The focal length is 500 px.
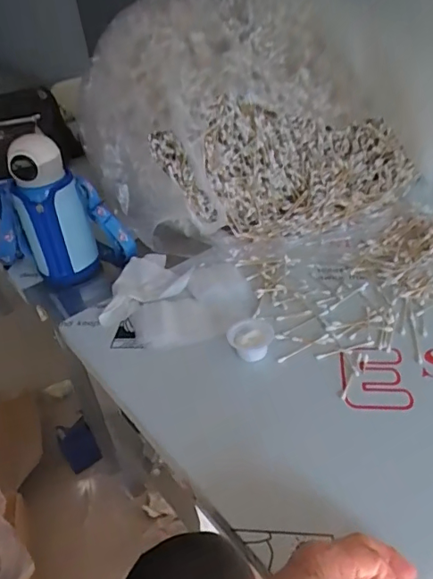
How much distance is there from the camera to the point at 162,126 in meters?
0.742

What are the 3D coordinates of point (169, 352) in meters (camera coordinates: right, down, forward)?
(-0.058, 0.077, 0.611)

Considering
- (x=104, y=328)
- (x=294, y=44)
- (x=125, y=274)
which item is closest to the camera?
(x=104, y=328)

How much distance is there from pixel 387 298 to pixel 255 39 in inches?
17.33

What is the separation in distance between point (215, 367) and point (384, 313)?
0.723 feet

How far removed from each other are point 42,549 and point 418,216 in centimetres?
89.5

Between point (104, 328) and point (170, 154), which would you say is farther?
point (170, 154)

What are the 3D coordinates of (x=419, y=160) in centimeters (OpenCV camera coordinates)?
(32.5, -20.6, 80.5)

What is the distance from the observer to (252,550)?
0.414 meters

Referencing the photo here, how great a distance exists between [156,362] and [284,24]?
564 millimetres

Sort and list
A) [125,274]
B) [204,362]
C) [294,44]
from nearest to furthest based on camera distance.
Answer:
[204,362], [125,274], [294,44]

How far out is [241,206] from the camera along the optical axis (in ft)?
2.546

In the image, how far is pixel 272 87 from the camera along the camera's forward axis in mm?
766

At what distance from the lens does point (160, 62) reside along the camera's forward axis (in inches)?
28.72

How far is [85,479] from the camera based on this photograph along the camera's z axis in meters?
1.006

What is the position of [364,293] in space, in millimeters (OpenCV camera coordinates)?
(195, 5, 658)

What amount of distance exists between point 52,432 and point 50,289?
1.240 feet

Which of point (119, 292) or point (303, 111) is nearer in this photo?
point (119, 292)

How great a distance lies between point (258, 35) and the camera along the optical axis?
76.4cm

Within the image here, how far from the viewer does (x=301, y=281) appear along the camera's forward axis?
2.261 feet

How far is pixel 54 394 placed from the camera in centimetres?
119.5

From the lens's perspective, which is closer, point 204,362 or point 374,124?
point 204,362

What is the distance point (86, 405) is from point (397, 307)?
0.798m
